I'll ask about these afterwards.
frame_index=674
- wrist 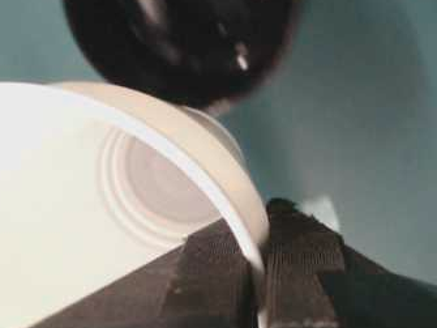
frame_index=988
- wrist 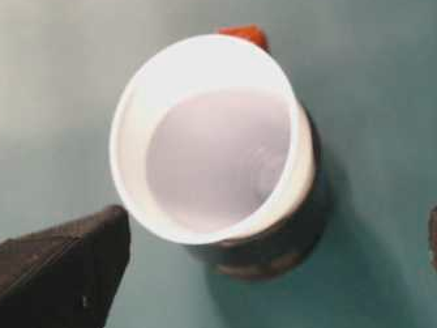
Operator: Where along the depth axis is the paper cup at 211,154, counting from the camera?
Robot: From where the picture was taken, the paper cup at 211,154 is about 36.0 centimetres away.
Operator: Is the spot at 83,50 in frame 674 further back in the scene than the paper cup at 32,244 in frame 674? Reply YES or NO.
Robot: YES
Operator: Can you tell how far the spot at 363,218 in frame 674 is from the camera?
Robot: From the lens, the spot at 363,218 in frame 674 is about 33.2 centimetres away.
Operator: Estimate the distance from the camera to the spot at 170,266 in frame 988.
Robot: Along the camera's viewing axis, the spot at 170,266 in frame 988 is 38.0 centimetres out.
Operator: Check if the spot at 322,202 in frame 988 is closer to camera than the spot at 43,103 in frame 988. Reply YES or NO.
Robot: YES
